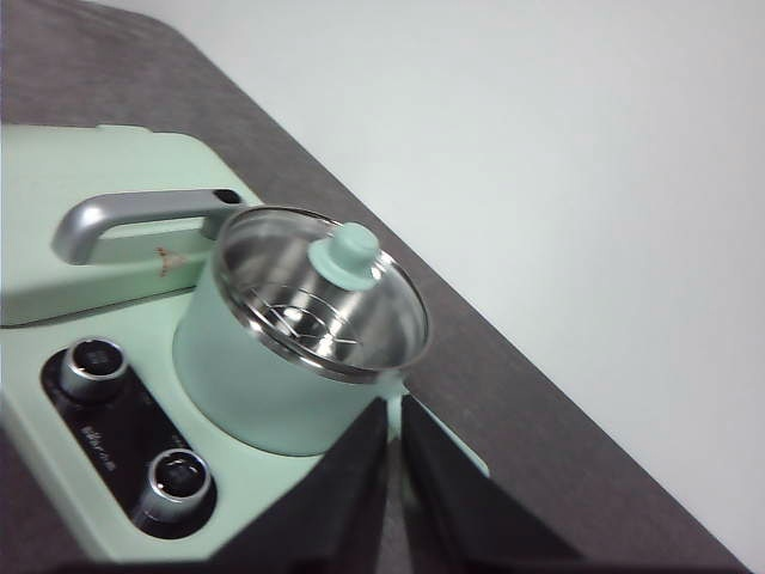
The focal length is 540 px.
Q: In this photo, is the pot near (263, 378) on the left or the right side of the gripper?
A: Left
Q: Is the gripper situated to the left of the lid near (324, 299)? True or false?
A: False
